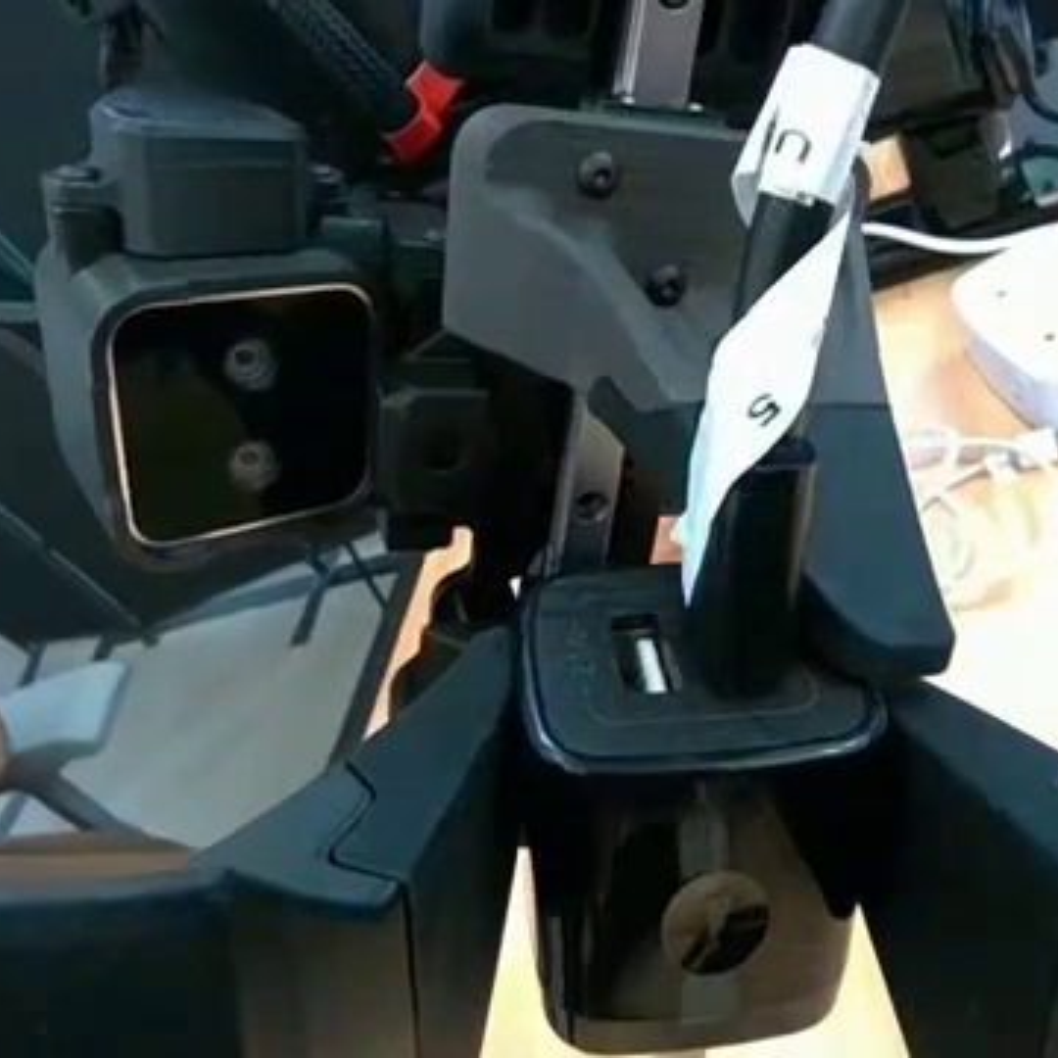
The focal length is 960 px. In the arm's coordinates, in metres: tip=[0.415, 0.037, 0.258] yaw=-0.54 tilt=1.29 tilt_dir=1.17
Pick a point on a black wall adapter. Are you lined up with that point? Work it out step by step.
Black wall adapter: at (697, 809)
Going straight down, the gripper lands at: (696, 687)
Offset right in the picture ≈ 0.003 m
Offset up in the picture ≈ -0.025 m
Picture right, in the arm's axes = (cos(yaw), sin(yaw)) = (cos(-0.54), sin(-0.54)) = (0.858, -0.514)
Picture up, in the arm's axes = (-sin(yaw), cos(yaw)) = (0.514, 0.858)
Move = offset right × picture right + offset up × picture up = 0.003 × (0.858, -0.514) + (-0.025) × (0.514, 0.858) = (-0.010, -0.023) m
New position = tip + move = (0.415, 0.037) + (-0.010, -0.023) = (0.405, 0.014) m
Length of the move = √((-0.010)² + (-0.023)²) = 0.025 m
Lined up (within 0.02 m)? 0.025 ≥ 0.02, so no
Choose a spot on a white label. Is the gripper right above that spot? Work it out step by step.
White label: at (765, 324)
Going straight down, the gripper lands at: (696, 687)
Offset right in the picture ≈ 0.022 m
Offset up in the picture ≈ 0.005 m
Picture right, in the arm's axes = (cos(yaw), sin(yaw)) = (cos(-0.54), sin(-0.54)) = (0.858, -0.514)
Picture up, in the arm's axes = (-sin(yaw), cos(yaw)) = (0.514, 0.858)
Move = offset right × picture right + offset up × picture up = 0.022 × (0.858, -0.514) + 0.005 × (0.514, 0.858) = (0.021, -0.007) m
New position = tip + move = (0.415, 0.037) + (0.021, -0.007) = (0.436, 0.030) m
Length of the move = √(0.021² + (-0.007)²) = 0.022 m
Lined up (within 0.02 m)? 0.022 ≥ 0.02, so no
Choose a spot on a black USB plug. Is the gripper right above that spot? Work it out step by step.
Black USB plug: at (756, 574)
Going straight down, the gripper lands at: (696, 687)
Offset right in the picture ≈ 0.014 m
Offset up in the picture ≈ -0.010 m (as if seen from straight overhead; perspective puts the point's pixel above the landing spot)
Picture right, in the arm's axes = (cos(yaw), sin(yaw)) = (cos(-0.54), sin(-0.54)) = (0.858, -0.514)
Picture up, in the arm's axes = (-sin(yaw), cos(yaw)) = (0.514, 0.858)
Move = offset right × picture right + offset up × picture up = 0.014 × (0.858, -0.514) + (-0.010) × (0.514, 0.858) = (0.007, -0.016) m
New position = tip + move = (0.415, 0.037) + (0.007, -0.016) = (0.422, 0.021) m
Length of the move = √(0.007² + (-0.016)²) = 0.017 m
Lined up (within 0.02 m)? 0.017 < 0.02, so yes
